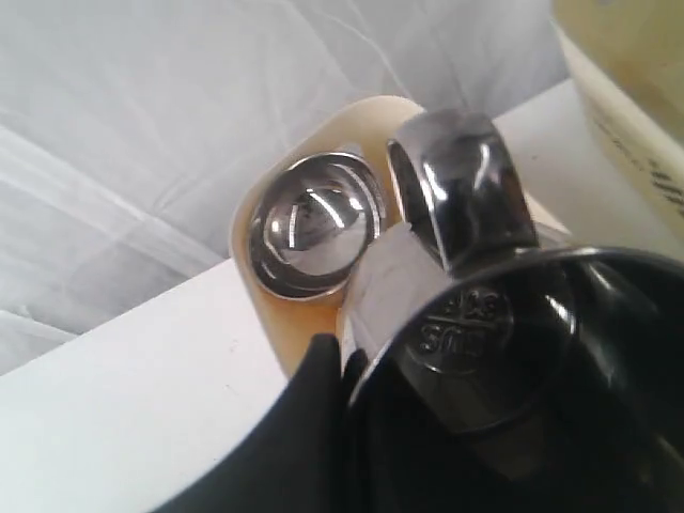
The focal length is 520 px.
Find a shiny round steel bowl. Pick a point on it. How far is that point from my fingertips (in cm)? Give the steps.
Where the fingertips would meet: pixel (347, 372), depth ~ 12.0 cm
Shiny round steel bowl: pixel (319, 214), depth ~ 39.6 cm
Forward = object depth - fingertip depth = 39.6 - 12.0 = 27.6 cm
Right of the fingertips ~ -1.8 cm
Down from the fingertips ~ -4.6 cm
Total distance = sqrt(forward**2 + right**2 + down**2) = sqrt(27.6**2 + (-1.8)**2 + (-4.6)**2) = 28.0 cm
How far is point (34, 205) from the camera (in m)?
0.574
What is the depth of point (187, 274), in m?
0.720
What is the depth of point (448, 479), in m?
0.066
